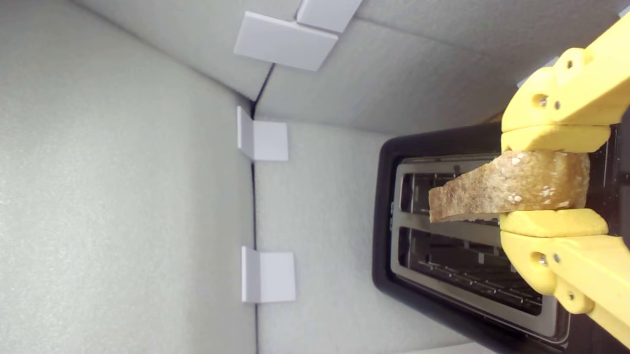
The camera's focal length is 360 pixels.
Query: How far away from the viewer does the toaster located at (389, 217) sit?
a) 105.8 centimeters
b) 55.4 centimeters
Result: b)
Query: how far is pixel (128, 218) from pixel (382, 65) in real life
a) 41.5 centimeters
b) 21.8 centimeters
c) 79.0 centimeters
Result: a)
Query: I need the actual distance from pixel (173, 136) to the toaster located at (389, 217), not the on-screen one.
a) 20.1 centimeters
b) 32.8 centimeters
c) 53.6 centimeters
d) 87.7 centimeters
Result: b)
